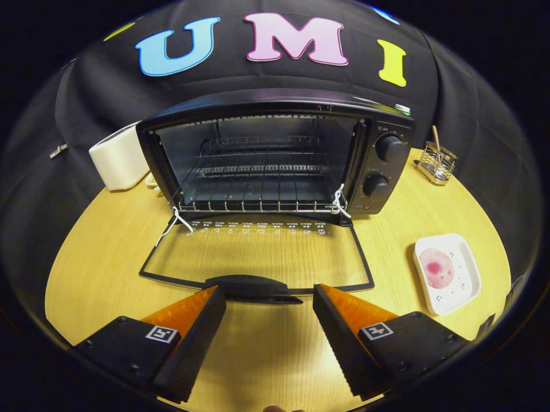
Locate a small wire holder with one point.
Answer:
(436, 163)

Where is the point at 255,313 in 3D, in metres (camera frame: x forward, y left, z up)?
(0.184, 0.022, -0.143)

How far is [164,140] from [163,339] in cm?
22.6

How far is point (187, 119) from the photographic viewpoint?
0.510 ft

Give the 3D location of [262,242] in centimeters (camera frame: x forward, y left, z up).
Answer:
(26.2, 1.8, -6.0)

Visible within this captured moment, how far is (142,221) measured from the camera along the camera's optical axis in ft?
0.976

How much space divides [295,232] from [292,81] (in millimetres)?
575

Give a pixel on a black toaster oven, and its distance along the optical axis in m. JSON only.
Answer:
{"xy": [386, 166], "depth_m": 0.201}

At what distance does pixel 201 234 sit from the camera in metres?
0.275

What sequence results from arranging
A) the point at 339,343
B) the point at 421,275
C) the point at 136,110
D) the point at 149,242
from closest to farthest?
the point at 339,343, the point at 421,275, the point at 149,242, the point at 136,110

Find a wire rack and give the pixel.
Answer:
(257,194)

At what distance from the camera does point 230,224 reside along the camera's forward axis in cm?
29.0

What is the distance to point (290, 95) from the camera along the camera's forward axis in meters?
0.174

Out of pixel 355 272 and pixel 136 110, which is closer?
pixel 355 272

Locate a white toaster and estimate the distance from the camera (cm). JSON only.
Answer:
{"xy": [120, 157], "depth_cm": 30.5}

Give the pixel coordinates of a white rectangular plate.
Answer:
(463, 286)

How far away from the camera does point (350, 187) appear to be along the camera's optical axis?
0.232 m

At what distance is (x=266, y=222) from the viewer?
11.50 inches

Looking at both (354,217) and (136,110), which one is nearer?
(354,217)

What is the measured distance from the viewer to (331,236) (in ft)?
0.889

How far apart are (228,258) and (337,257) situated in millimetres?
150

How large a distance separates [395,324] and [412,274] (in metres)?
0.208
